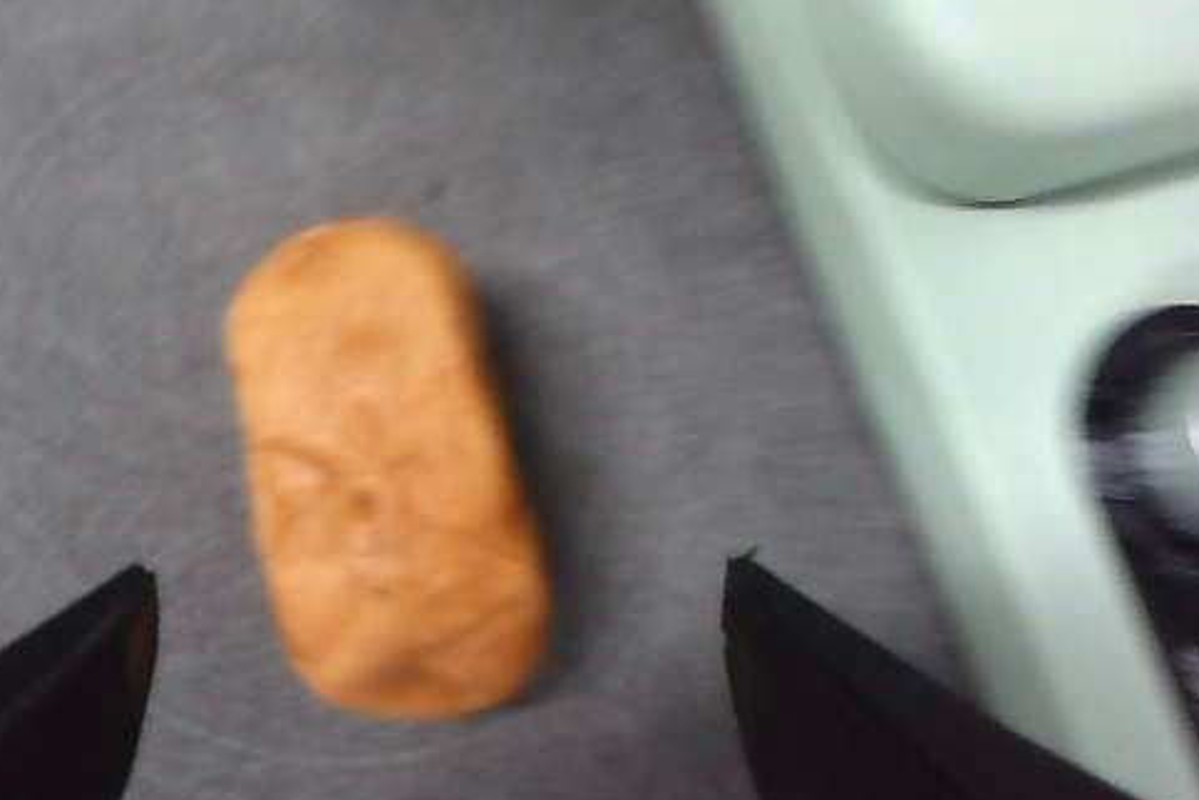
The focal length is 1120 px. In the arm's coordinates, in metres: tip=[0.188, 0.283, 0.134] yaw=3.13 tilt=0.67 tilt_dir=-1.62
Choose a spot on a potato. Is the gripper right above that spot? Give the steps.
Potato: pixel (383, 460)
Where the gripper would land: (427, 626)
Gap right in the picture: about -0.008 m
Gap up in the picture: about 0.027 m
Picture right, in the arm's axes = (cos(yaw), sin(yaw)) = (cos(3.13), sin(3.13)) = (-1.000, 0.012)
Picture up, in the arm's axes = (-sin(yaw), cos(yaw)) = (-0.012, -1.000)
Move = gap right * picture right + gap up * picture up = -0.008 * (-1.000, 0.012) + 0.027 * (-0.012, -1.000) = (0.008, -0.027) m
Target = tip + move = (0.188, 0.283) + (0.008, -0.027) = (0.196, 0.256) m
Distance to move = sqrt(0.008^2 + (-0.027)^2) = 0.028 m
Lined up (within 0.02 m)? 0.028 >= 0.02, so no
